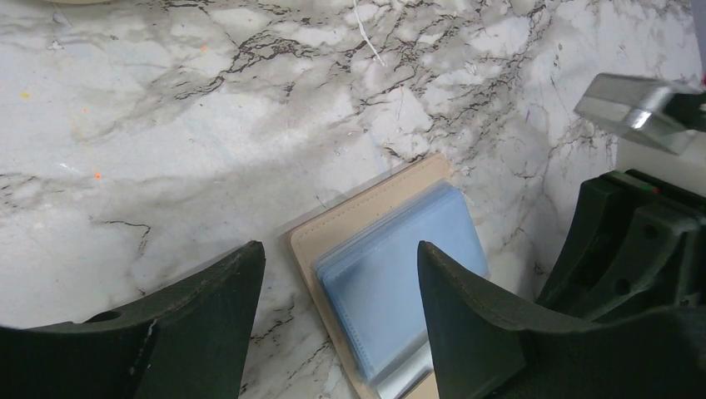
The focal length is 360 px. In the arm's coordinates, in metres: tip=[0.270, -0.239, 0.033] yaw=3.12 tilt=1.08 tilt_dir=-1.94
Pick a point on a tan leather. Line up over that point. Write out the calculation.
Tan leather: pixel (331, 228)
Where the gripper would land: (316, 248)
Offset right in the image ≈ 0.008 m
Offset up in the image ≈ 0.009 m
Image right, in the arm's axes = (cos(yaw), sin(yaw)) = (cos(3.12), sin(3.12)) = (-1.000, 0.022)
Image up, in the arm's axes = (-sin(yaw), cos(yaw)) = (-0.022, -1.000)
Move = offset right * image right + offset up * image up = 0.008 * (-1.000, 0.022) + 0.009 * (-0.022, -1.000) = (-0.008, -0.009) m
Target = tip + move = (0.270, -0.239) + (-0.008, -0.009) = (0.262, -0.248) m
Length of the move = sqrt((-0.008)^2 + (-0.009)^2) = 0.012 m
Lined up before moving (within 0.02 m)? 0.012 < 0.02, so yes
